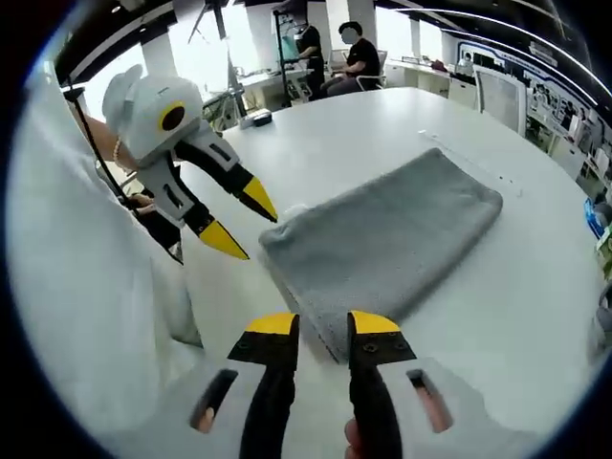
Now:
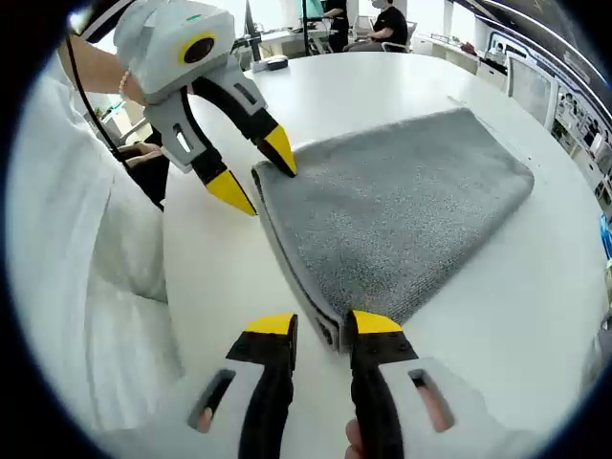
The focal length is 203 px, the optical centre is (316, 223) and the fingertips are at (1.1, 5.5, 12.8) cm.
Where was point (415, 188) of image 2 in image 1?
[391, 239]
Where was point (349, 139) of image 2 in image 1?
[333, 205]
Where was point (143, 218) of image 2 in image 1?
[174, 276]
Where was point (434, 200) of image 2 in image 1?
[408, 245]
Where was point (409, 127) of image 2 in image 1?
[383, 184]
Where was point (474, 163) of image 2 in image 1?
[442, 203]
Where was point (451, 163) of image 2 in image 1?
[422, 208]
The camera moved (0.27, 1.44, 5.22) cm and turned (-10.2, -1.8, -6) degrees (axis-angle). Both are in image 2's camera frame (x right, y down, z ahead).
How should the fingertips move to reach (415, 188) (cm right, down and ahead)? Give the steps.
Match in image 1: (391, 239)
Lens distortion: too large to triangulate
Estimated depth ≈ 16.6 cm
Right of the camera ≈ 8.9 cm
Down from the camera ≈ -3.1 cm
From the fingertips = (right, down, depth) - fingertips = (8.9, -3.1, 16.6) - (1.1, 5.5, 12.8) = (7.8, -8.6, 3.8) cm
Between the fingers? no
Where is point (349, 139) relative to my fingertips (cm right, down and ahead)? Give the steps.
Match in image 1: (333, 205)
Lens distortion: too large to triangulate
Estimated depth ≈ 20.2 cm
Right of the camera ≈ 3.5 cm
Down from the camera ≈ -9.0 cm
From the fingertips = (right, down, depth) - fingertips = (3.5, -9.0, 20.2) - (1.1, 5.5, 12.8) = (2.4, -14.5, 7.4) cm
Between the fingers? no
